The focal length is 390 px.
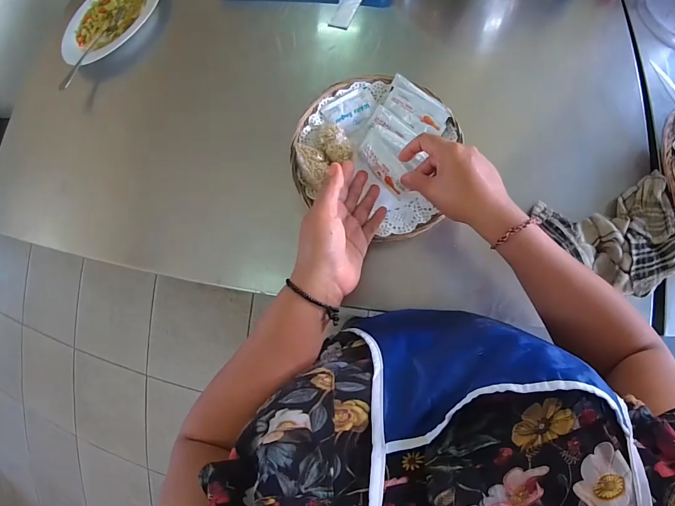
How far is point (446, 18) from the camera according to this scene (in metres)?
0.63

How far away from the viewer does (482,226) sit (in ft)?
1.14

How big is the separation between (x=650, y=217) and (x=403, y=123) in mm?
388

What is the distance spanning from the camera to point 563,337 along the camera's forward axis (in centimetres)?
32.7

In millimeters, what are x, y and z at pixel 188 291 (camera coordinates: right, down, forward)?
(-576, 147, 1409)

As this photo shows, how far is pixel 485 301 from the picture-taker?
0.46 meters

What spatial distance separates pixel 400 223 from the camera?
44.9cm

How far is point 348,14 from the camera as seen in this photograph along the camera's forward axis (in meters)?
0.53

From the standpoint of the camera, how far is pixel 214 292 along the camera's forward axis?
1.42 meters

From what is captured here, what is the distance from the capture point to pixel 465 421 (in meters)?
0.22

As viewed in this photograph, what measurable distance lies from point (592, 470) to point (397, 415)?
0.414ft

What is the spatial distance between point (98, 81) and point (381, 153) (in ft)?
1.84

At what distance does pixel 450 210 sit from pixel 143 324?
4.553 ft

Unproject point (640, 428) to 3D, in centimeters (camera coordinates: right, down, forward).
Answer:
(18.6, 11.8, 17.3)

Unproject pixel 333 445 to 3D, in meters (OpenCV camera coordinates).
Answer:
(-0.007, 0.116, 0.216)

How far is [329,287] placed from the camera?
1.149 feet
